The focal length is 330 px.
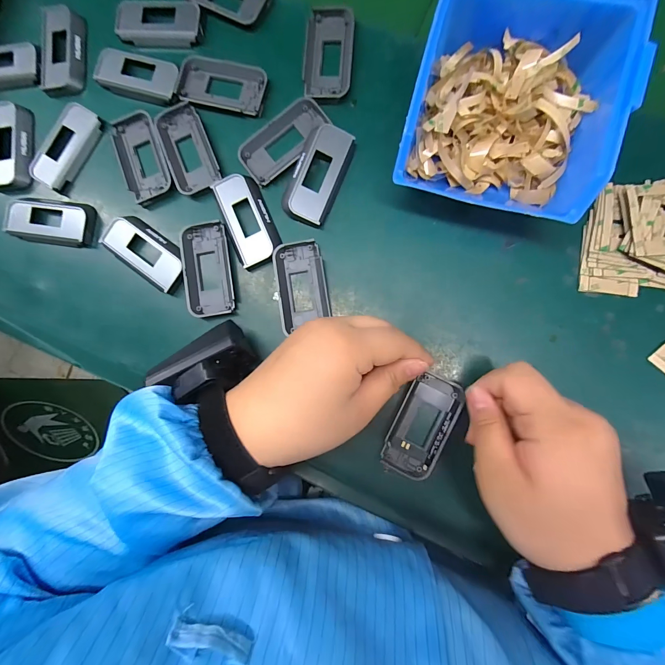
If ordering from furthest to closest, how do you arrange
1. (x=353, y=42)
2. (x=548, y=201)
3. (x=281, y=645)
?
1. (x=353, y=42)
2. (x=548, y=201)
3. (x=281, y=645)

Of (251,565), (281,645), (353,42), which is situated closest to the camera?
(281,645)

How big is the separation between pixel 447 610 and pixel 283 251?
0.816 ft

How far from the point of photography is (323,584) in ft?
0.534

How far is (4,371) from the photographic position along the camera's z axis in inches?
41.39

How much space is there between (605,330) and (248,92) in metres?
0.334

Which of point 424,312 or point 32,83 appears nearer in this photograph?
point 424,312

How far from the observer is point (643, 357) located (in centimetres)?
23.6

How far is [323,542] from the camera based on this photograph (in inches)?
7.33

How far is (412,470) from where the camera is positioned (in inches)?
9.57

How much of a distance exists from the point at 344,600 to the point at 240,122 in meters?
0.335

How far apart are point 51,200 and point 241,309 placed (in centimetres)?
18.8

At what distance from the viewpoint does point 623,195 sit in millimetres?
239

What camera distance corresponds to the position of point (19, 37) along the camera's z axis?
29.4cm

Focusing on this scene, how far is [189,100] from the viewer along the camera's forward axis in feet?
0.900

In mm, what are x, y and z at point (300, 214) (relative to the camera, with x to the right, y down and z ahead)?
(-24, -91, 253)

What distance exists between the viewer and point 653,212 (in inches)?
9.19

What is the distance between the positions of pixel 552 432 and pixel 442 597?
0.108 meters

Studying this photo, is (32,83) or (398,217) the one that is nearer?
(398,217)

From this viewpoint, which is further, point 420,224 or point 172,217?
point 172,217

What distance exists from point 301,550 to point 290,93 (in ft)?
1.064

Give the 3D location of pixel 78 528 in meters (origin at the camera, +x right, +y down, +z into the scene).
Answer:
(-0.152, 0.117, 0.196)

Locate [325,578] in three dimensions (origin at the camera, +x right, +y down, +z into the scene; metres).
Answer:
(-0.004, 0.124, 0.166)
